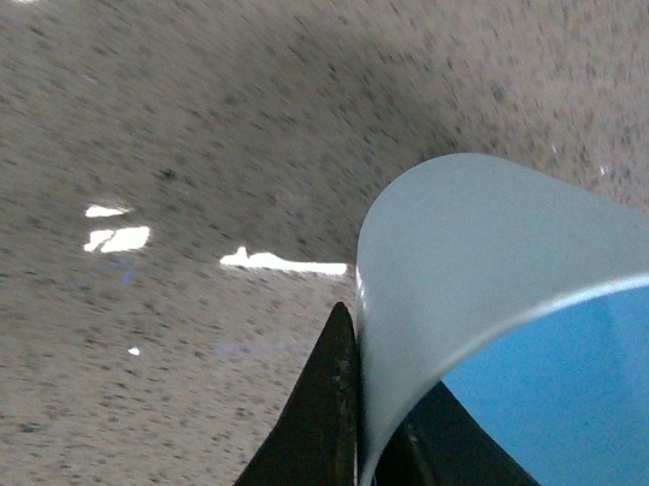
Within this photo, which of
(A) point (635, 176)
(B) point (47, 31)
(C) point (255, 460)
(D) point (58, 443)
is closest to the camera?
(C) point (255, 460)

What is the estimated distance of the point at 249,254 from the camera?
0.162 meters

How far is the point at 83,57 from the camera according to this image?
0.134 m

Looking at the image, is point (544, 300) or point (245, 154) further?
point (245, 154)

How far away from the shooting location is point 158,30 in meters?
0.138

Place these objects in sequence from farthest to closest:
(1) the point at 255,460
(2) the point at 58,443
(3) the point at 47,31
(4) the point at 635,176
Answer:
(4) the point at 635,176
(2) the point at 58,443
(3) the point at 47,31
(1) the point at 255,460

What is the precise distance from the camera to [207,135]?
0.149m

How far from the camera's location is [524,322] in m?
0.064

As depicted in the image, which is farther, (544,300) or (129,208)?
(129,208)

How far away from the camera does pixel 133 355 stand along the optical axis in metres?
0.160

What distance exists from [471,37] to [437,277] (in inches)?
4.51

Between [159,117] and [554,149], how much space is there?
0.142 meters

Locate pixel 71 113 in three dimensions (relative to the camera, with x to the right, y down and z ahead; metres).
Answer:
(-0.074, -0.038, 0.137)

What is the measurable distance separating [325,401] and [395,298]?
0.081 feet

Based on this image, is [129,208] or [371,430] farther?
[129,208]

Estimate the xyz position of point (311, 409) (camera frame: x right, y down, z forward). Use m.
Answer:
(-0.002, 0.024, 0.070)

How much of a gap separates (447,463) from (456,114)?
133mm

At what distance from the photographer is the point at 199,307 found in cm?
16.2

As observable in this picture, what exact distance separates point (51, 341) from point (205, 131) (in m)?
0.084

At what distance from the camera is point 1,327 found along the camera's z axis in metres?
0.147

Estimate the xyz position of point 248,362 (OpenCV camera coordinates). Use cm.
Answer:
(-2.7, 4.3, 17.2)

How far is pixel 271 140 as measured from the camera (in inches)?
6.08

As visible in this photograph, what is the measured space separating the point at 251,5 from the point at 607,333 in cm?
13.9
